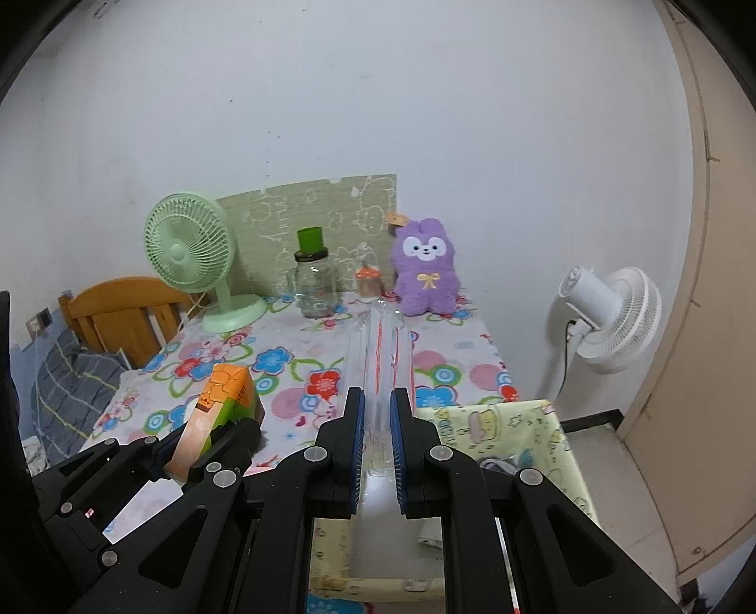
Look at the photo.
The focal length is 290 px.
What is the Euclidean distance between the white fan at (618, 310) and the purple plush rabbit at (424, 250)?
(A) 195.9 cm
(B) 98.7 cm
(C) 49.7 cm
C
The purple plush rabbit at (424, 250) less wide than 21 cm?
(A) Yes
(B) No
A
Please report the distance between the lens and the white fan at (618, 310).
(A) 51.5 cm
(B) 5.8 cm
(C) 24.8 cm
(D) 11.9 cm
A
